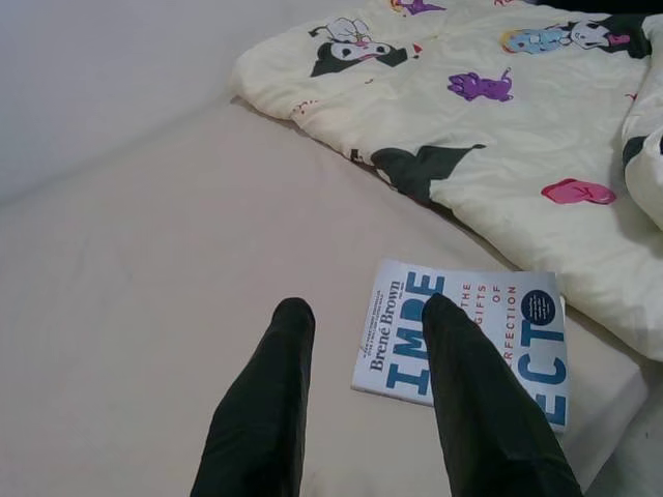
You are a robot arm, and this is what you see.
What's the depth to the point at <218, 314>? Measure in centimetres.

roughly 51.7 centimetres

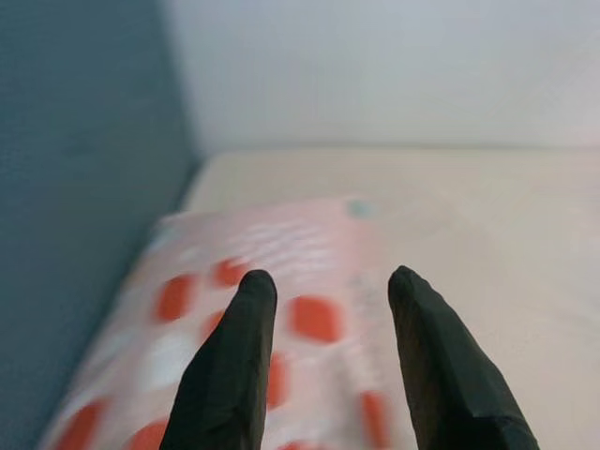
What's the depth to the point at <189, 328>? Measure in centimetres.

roughly 38.3 centimetres

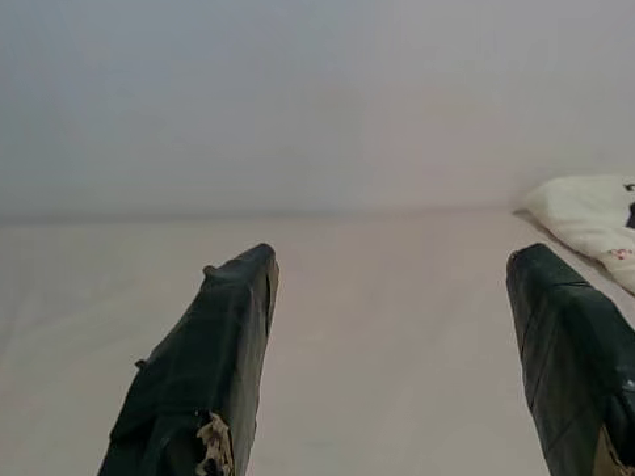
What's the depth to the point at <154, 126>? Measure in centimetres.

roughly 87.7 centimetres

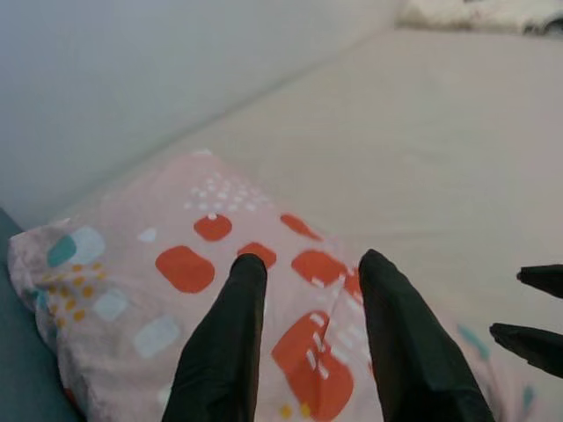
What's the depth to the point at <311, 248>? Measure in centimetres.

roughly 40.0 centimetres

